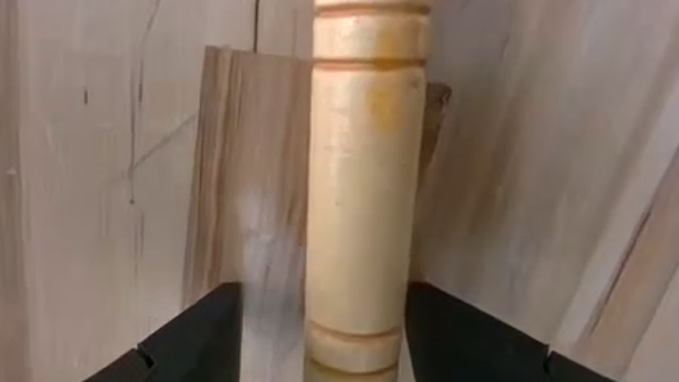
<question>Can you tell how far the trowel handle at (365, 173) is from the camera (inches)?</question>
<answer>Close to 3.3 in.</answer>
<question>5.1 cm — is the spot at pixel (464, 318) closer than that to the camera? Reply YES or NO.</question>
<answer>NO</answer>
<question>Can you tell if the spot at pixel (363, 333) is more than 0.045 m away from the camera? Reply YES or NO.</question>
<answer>YES</answer>
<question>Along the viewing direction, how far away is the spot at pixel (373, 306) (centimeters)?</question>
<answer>Roughly 8.9 cm from the viewpoint.</answer>
